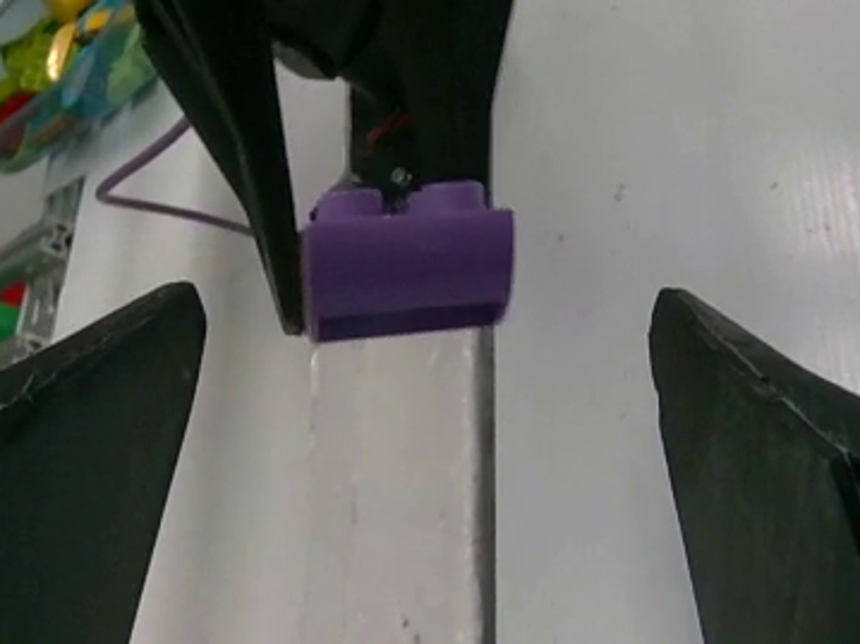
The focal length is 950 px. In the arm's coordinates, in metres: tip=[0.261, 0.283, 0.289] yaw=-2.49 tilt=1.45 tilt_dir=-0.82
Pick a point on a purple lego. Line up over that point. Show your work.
Purple lego: at (408, 266)
Where the gripper would land: (424, 303)
Error right in the picture ≈ 0.004 m
Error up in the picture ≈ 0.002 m
Picture right, in the arm's axes = (cos(yaw), sin(yaw)) = (cos(-2.49), sin(-2.49)) = (-0.795, -0.606)
Picture up, in the arm's axes = (-sin(yaw), cos(yaw)) = (0.606, -0.795)
Move = error right × picture right + error up × picture up = 0.004 × (-0.795, -0.606) + 0.002 × (0.606, -0.795) = (-0.002, -0.004) m
New position = tip + move = (0.261, 0.283) + (-0.002, -0.004) = (0.259, 0.279) m
Length of the move = √((-0.002)² + (-0.004)²) = 0.004 m
Lined up before the move (within 0.02 m)? 0.004 < 0.02, so yes
